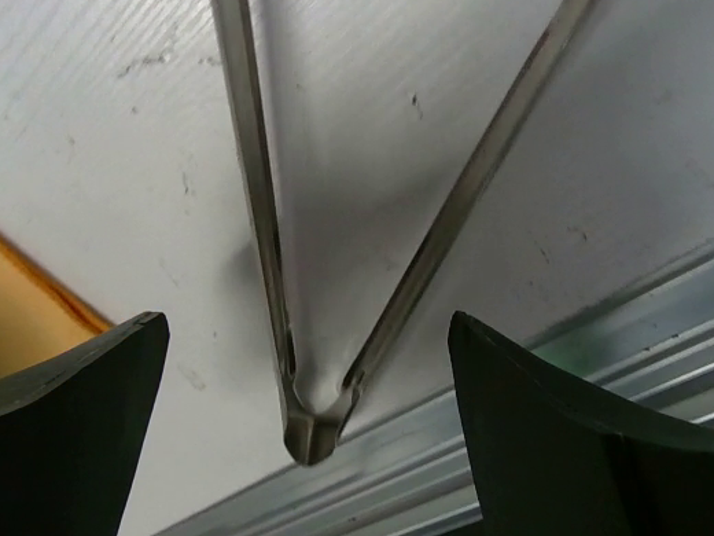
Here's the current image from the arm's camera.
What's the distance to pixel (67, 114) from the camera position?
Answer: Roughly 15.3 cm from the viewpoint.
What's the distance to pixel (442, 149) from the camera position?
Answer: Roughly 14.9 cm from the viewpoint.
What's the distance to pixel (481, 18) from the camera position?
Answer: Roughly 13.1 cm from the viewpoint.
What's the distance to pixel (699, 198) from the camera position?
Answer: Roughly 14.9 cm from the viewpoint.
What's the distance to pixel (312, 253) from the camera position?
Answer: Roughly 17.0 cm from the viewpoint.
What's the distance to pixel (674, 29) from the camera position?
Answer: Roughly 12.9 cm from the viewpoint.
